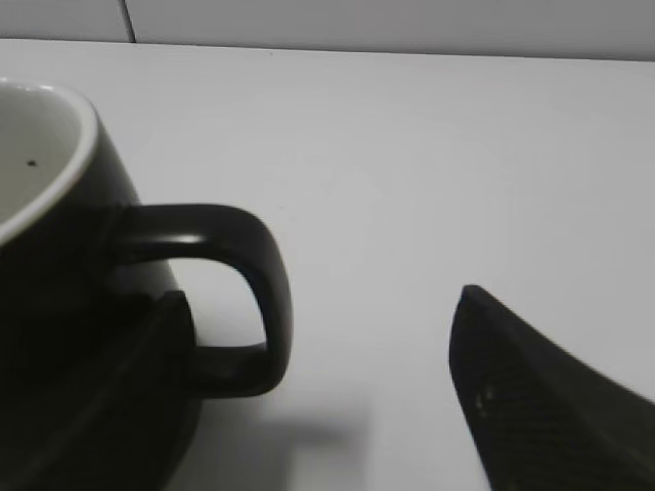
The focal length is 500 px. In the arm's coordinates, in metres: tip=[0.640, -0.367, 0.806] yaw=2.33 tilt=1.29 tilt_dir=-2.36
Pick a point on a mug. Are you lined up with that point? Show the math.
Mug: pixel (60, 235)
Where the gripper would land, going straight down: (333, 416)
Offset right in the picture ≈ -0.039 m
Offset up in the picture ≈ -0.014 m (as if seen from straight overhead; perspective puts the point's pixel above the landing spot)
Picture right, in the arm's axes = (cos(yaw), sin(yaw)) = (cos(2.33), sin(2.33)) = (-0.688, 0.725)
Picture up, in the arm's axes = (-sin(yaw), cos(yaw)) = (-0.725, -0.688)
Move = offset right · picture right + offset up · picture up = -0.039 · (-0.688, 0.725) + (-0.014) · (-0.725, -0.688) = (0.037, -0.019) m
New position = tip + move = (0.640, -0.367) + (0.037, -0.019) = (0.677, -0.386) m
Length of the move = √(0.037² + (-0.019)²) = 0.042 m
Lined up (within 0.02 m)? 0.042 ≥ 0.02, so no
